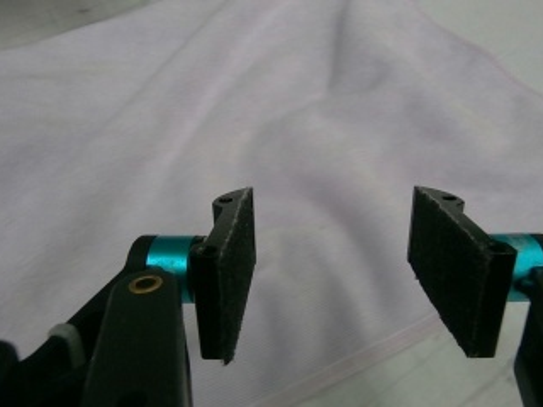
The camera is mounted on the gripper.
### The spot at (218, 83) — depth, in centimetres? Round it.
24 cm

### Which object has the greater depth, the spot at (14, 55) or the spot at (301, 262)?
The spot at (14, 55)

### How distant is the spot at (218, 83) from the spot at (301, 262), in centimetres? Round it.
14 cm

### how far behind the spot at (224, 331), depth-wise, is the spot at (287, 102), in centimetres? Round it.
15 cm

